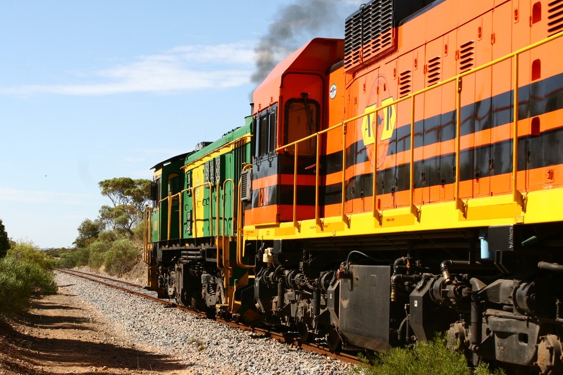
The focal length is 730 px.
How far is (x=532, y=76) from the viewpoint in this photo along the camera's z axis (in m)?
6.51

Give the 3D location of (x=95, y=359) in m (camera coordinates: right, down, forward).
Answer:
(-2.81, 2.59, 11.03)

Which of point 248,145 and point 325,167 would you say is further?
point 248,145

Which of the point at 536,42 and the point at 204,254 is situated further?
the point at 204,254

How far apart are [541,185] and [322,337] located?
628cm

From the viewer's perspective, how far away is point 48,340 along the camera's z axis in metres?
13.5

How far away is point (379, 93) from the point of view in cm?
929

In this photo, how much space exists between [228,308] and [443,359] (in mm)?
9023

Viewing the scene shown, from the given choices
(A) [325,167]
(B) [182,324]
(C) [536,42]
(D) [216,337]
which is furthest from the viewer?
(B) [182,324]

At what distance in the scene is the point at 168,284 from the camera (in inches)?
811

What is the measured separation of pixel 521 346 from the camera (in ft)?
19.6

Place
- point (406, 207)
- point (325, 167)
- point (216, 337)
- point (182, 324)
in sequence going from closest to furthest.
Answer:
1. point (406, 207)
2. point (325, 167)
3. point (216, 337)
4. point (182, 324)

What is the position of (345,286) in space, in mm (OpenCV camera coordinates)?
(781, 1199, 8924)

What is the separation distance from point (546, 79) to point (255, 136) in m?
6.65

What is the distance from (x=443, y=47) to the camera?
8.07 m

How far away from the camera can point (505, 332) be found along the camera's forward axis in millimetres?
6109

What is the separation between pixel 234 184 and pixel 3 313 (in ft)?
15.4

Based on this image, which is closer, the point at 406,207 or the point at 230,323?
the point at 406,207

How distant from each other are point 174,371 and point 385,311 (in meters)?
3.72

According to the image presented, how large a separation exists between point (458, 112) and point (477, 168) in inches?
27.9

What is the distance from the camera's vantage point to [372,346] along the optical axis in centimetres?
840

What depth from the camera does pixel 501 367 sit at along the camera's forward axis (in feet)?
21.9

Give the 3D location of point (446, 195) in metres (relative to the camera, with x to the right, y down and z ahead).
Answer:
(1.70, 0.08, 7.58)
